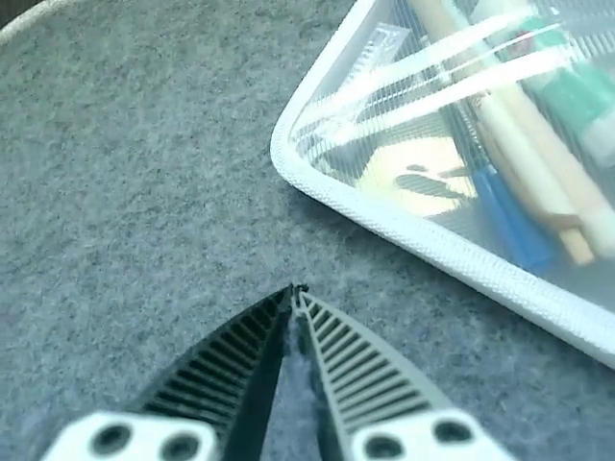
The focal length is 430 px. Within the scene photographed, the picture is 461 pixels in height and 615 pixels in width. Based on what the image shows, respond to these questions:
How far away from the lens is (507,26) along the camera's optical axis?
18.3 centimetres

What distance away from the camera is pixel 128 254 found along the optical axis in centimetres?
20.5

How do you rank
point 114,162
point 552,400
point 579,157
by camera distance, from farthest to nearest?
point 114,162 → point 579,157 → point 552,400

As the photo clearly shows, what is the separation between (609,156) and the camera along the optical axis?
152 millimetres

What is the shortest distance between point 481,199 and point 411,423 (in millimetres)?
108

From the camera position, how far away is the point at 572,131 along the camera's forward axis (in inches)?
6.26

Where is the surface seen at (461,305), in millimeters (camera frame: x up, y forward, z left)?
(-26, 152, -54)

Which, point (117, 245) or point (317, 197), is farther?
point (117, 245)

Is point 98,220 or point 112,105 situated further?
point 112,105

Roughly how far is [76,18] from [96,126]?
3.88 inches

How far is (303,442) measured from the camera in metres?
0.152

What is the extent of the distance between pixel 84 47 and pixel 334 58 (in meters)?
0.171

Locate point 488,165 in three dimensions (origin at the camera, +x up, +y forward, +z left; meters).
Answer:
(0.025, 0.166, -0.069)

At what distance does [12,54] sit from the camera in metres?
0.294

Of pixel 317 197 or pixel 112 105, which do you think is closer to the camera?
pixel 317 197

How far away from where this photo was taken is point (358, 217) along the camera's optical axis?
0.161m

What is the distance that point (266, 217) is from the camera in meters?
0.189

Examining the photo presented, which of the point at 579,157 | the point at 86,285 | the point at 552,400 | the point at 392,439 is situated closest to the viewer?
the point at 392,439

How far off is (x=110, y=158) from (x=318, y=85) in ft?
0.385

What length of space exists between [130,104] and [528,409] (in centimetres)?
23.4

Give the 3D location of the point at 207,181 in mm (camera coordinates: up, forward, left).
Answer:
(24, 206, 47)

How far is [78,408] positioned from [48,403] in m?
0.017

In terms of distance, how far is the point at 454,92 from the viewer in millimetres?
180
